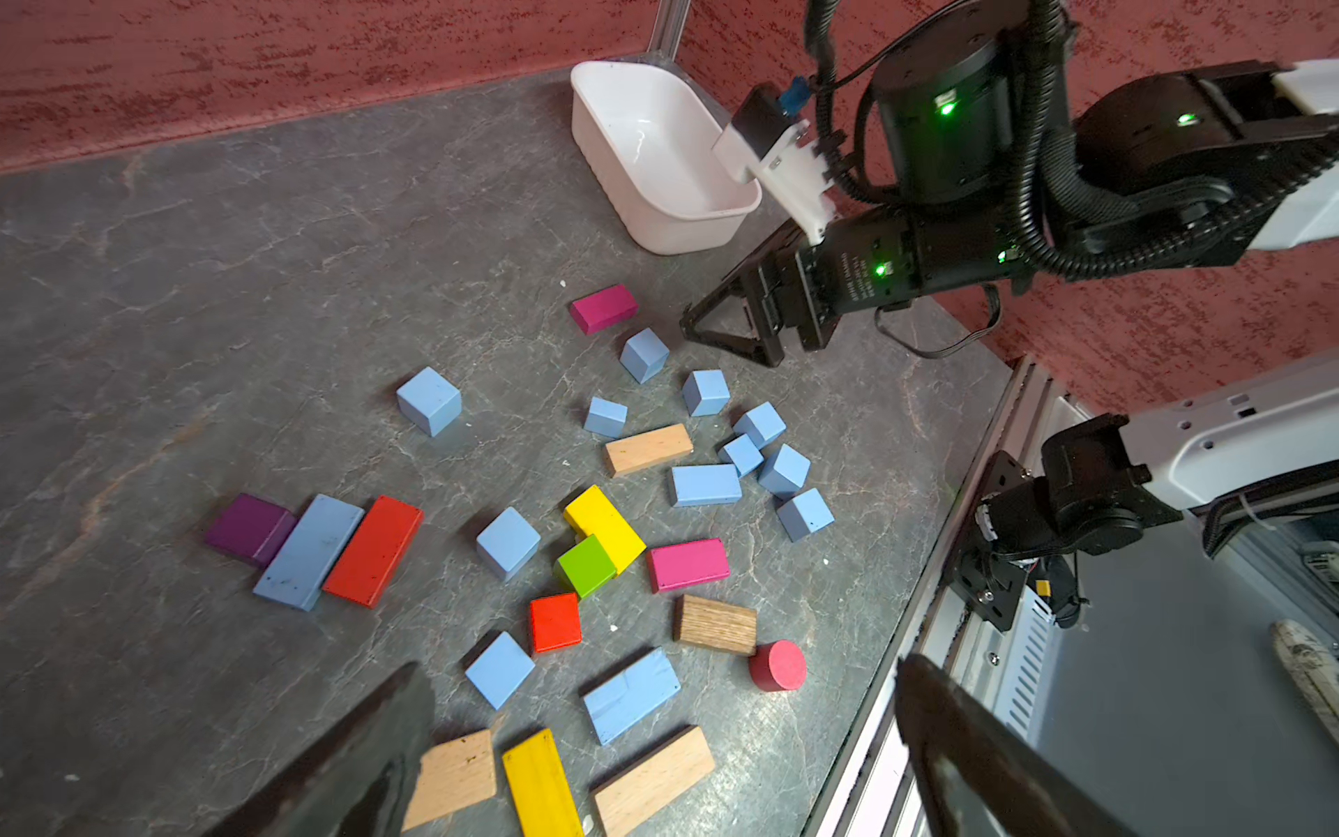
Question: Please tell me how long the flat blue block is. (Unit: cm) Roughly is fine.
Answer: 6

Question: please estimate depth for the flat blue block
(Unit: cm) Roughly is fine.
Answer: 30

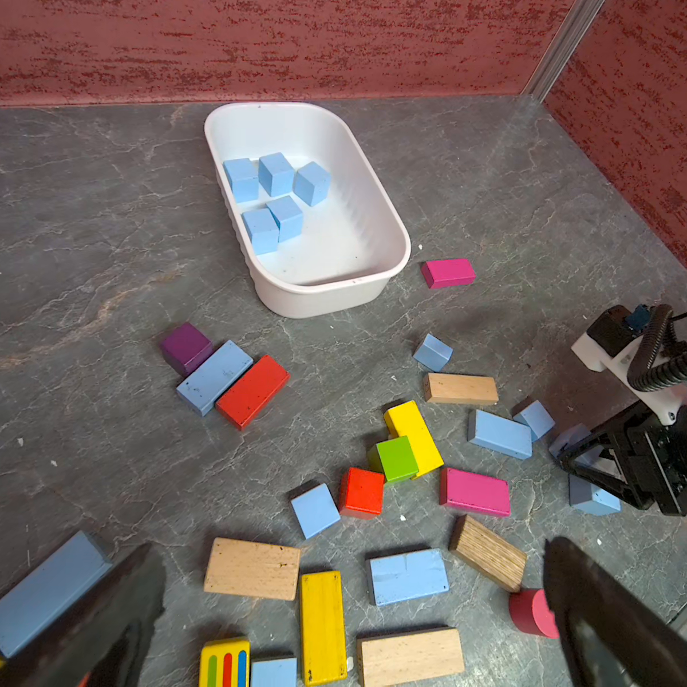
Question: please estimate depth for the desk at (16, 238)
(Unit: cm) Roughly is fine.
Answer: 36

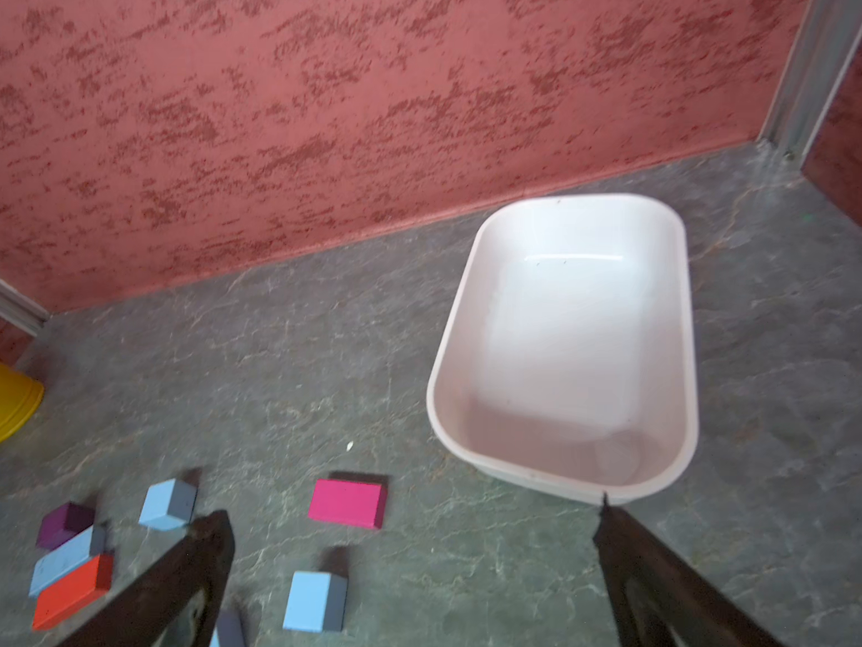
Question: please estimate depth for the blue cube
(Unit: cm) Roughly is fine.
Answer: 25

